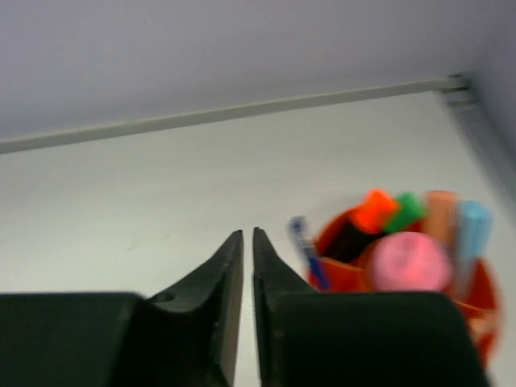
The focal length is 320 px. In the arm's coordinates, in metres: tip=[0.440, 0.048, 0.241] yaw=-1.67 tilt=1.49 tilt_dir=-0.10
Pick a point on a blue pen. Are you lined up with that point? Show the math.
Blue pen: pixel (476, 218)
Where the gripper would land if lowered vertically: (276, 335)
Error right in the image ≈ 0.163 m
Error up in the image ≈ 0.054 m
Image right, in the arm's axes = (cos(yaw), sin(yaw)) = (cos(-1.67), sin(-1.67)) = (-0.099, -0.995)
Image up, in the arm's axes = (-sin(yaw), cos(yaw)) = (0.995, -0.099)
Move = error right × image right + error up × image up = 0.163 × (-0.099, -0.995) + 0.054 × (0.995, -0.099) = (0.038, -0.168) m
New position = tip + move = (0.440, 0.048) + (0.038, -0.168) = (0.478, -0.120) m
Length of the move = √(0.038² + (-0.168)²) = 0.172 m
Lined up (within 0.02 m)? 0.172 ≥ 0.02, so no
